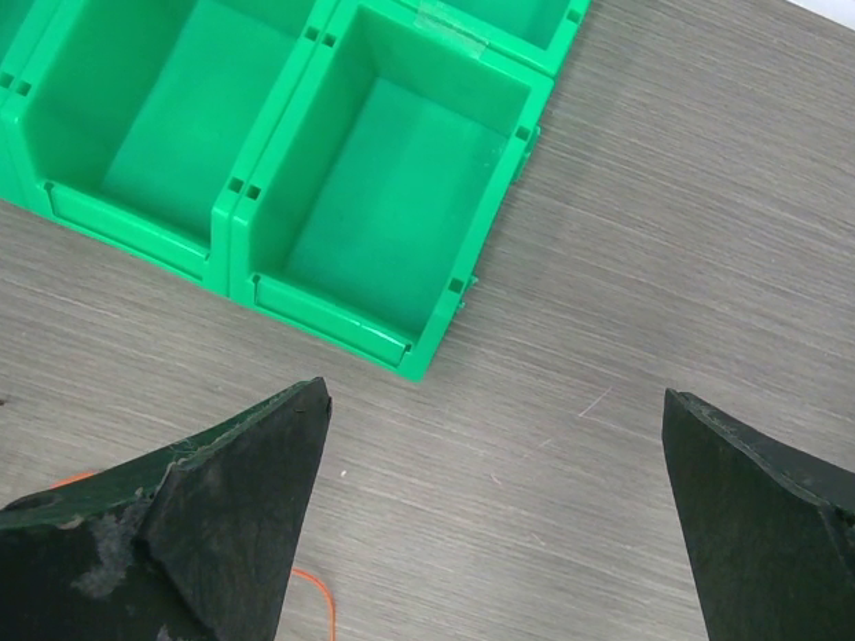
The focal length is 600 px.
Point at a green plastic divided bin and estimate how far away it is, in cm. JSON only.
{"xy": [158, 79], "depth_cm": 37.3}
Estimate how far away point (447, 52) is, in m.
0.321
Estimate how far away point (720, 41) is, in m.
0.415
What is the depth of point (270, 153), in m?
0.301
